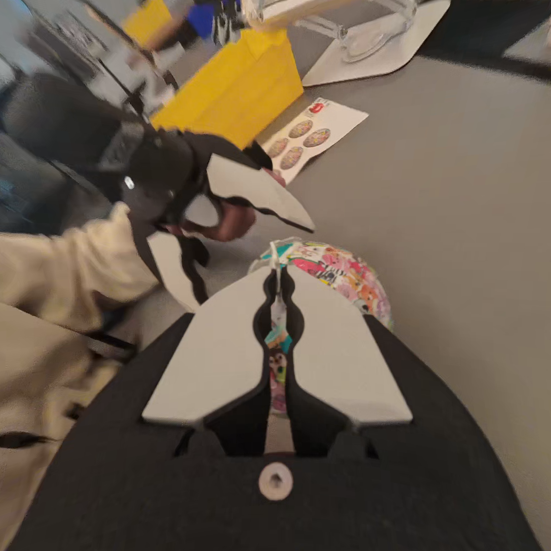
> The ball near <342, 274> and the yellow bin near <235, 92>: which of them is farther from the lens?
That would be the yellow bin.
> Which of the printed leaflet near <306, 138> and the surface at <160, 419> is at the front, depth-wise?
Should be the surface at <160, 419>.
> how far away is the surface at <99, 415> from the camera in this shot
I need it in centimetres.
I'd estimate 6.2 centimetres.
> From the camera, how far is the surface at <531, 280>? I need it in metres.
I'd estimate 0.210 metres.
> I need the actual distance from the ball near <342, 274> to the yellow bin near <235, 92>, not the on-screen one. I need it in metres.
It's about 0.476 metres.
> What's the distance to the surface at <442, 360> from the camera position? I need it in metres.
0.211 metres from the camera.
